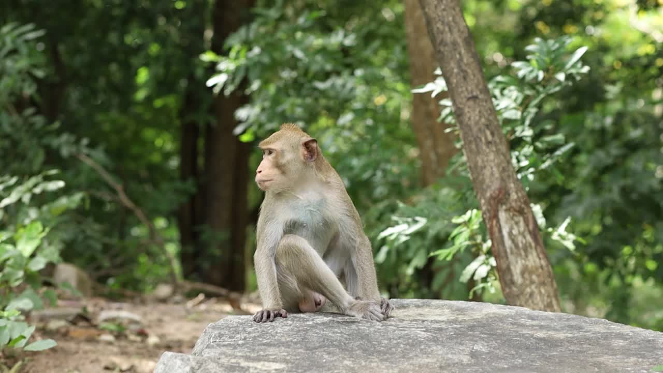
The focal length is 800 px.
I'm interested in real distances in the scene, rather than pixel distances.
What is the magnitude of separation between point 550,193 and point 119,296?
524 cm

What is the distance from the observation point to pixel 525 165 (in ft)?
17.8

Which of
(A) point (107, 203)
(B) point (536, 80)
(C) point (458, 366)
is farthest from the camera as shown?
(A) point (107, 203)

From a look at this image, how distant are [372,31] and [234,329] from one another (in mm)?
7108

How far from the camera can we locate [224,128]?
11867 millimetres

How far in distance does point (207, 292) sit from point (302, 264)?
20.3 feet

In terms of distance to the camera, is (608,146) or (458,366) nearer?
(458,366)

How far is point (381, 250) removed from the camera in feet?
20.9

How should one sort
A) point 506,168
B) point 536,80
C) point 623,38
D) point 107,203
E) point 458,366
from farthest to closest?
1. point 623,38
2. point 107,203
3. point 536,80
4. point 506,168
5. point 458,366

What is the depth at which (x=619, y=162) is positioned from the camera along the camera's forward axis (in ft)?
26.0

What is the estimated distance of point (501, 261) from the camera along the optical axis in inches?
199

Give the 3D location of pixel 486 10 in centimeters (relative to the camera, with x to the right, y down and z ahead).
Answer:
(304, -344, 1565)

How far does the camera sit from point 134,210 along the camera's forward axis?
884cm

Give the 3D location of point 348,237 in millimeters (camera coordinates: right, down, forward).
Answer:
(102, 300, 4707)

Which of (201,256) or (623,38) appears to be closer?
(201,256)

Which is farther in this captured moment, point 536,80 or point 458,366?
point 536,80

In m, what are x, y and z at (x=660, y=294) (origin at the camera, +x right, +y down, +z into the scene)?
(7.99, 2.63, 19.44)

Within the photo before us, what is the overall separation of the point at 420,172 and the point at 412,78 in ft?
3.12

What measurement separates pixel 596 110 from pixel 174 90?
5.76 meters

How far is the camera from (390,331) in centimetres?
380

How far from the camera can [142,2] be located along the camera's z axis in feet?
35.4

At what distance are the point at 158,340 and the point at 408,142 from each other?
412 centimetres

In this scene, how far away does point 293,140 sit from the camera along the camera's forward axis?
470 centimetres
